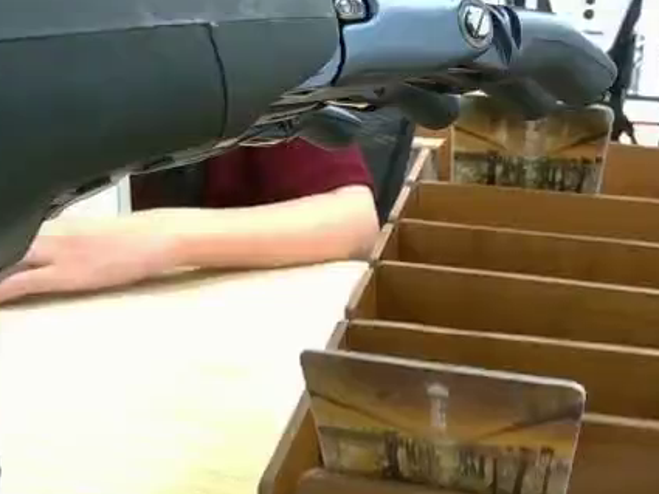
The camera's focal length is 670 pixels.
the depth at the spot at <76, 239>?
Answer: 502 mm
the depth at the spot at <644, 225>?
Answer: 216 mm
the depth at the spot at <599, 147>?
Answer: 218 mm
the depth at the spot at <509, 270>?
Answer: 216 mm
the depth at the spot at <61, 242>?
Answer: 496 mm
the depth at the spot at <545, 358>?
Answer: 171 mm
